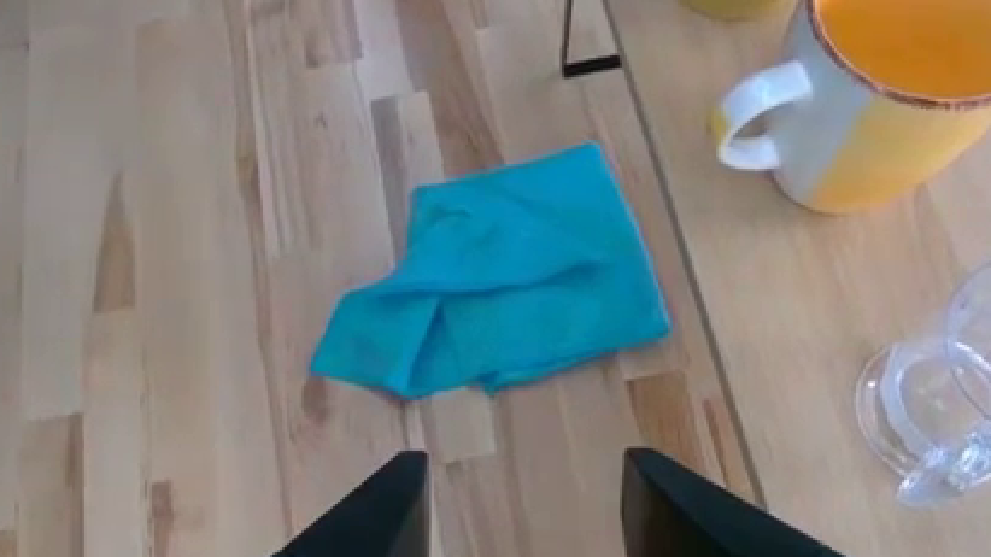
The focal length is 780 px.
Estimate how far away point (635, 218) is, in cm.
54.4
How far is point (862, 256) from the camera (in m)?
0.365
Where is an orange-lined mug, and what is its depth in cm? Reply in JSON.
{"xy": [919, 44], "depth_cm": 31.3}
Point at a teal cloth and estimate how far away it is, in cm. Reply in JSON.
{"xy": [519, 295], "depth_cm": 51.2}
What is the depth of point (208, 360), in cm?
52.7
